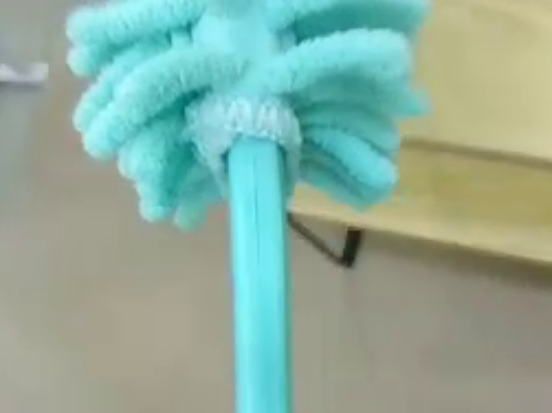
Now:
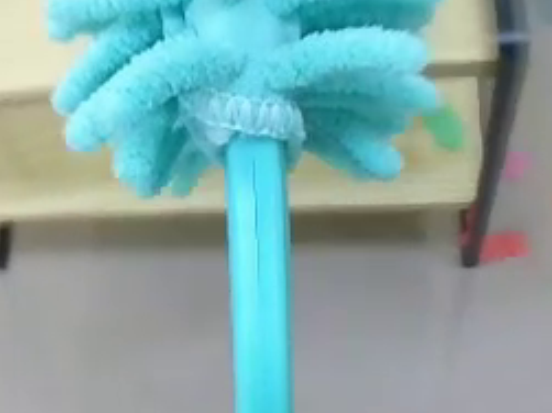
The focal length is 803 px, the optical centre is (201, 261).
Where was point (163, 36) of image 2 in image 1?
moved
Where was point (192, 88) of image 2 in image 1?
moved
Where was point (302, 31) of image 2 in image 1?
moved
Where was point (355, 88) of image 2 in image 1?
moved
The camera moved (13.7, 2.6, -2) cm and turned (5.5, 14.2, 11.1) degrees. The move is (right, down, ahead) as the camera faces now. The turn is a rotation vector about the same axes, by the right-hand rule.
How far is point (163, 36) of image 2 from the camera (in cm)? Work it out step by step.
Same point in image 1: it moved, so can't triangulate
Depth ≈ 13.2 cm
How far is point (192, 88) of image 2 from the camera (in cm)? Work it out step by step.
Same point in image 1: it moved, so can't triangulate
Depth ≈ 12.8 cm
